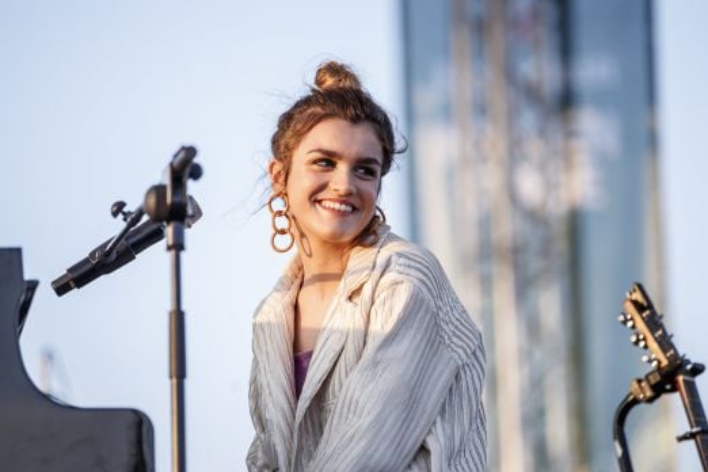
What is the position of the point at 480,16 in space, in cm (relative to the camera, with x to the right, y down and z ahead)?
(54, -93, 1163)

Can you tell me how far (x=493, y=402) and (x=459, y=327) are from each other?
5.67 m

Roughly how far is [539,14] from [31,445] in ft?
24.1

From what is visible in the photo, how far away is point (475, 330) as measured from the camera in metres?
6.10

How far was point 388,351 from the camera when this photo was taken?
5.77 meters

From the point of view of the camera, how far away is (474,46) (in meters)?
11.6

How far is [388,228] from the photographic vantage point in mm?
6396

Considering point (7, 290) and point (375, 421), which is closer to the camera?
point (7, 290)

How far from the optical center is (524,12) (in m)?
11.6

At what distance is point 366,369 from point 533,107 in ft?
19.3

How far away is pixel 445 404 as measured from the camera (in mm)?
5869

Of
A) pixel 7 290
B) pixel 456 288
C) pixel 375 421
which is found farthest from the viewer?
pixel 456 288

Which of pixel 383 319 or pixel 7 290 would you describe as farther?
pixel 383 319

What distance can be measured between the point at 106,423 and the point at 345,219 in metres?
1.80

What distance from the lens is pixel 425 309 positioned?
232 inches

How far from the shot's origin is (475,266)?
11.6 m

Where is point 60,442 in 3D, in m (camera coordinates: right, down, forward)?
(-0.48, 0.34, 4.45)

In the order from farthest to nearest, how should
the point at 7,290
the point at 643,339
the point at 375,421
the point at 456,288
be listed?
the point at 456,288
the point at 643,339
the point at 375,421
the point at 7,290

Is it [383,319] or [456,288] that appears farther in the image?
[456,288]

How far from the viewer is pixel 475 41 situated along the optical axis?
1161cm

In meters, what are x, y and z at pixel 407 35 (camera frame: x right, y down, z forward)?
(0.23, -0.85, 11.58)

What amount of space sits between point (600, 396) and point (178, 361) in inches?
271

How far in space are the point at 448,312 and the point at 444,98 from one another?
217 inches
